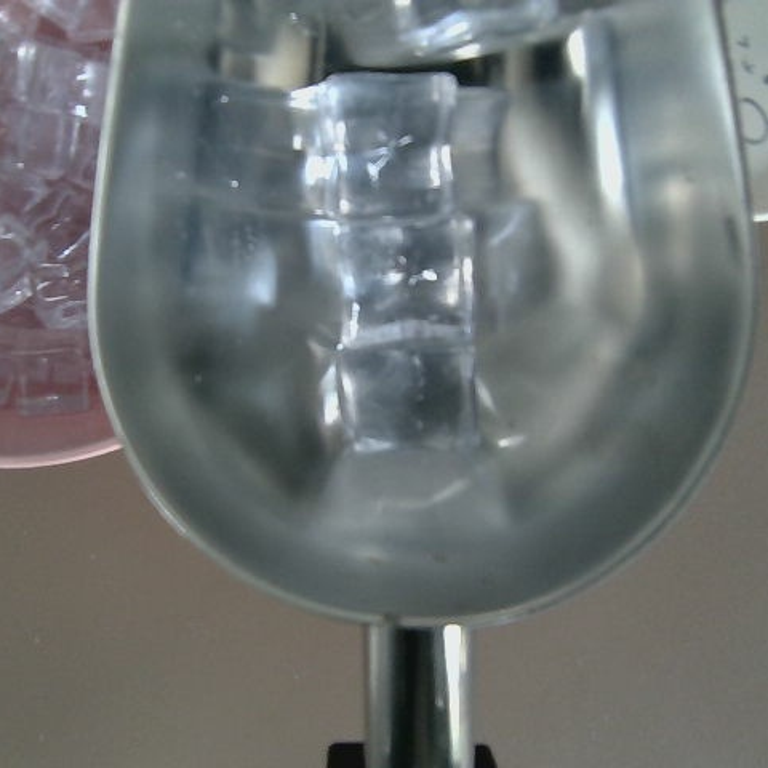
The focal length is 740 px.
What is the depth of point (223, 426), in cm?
12.5
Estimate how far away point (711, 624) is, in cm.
27.3
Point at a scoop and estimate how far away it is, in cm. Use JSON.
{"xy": [424, 308], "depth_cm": 12.6}
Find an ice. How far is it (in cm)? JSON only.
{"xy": [378, 160], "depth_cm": 12.9}
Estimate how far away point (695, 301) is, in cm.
12.6
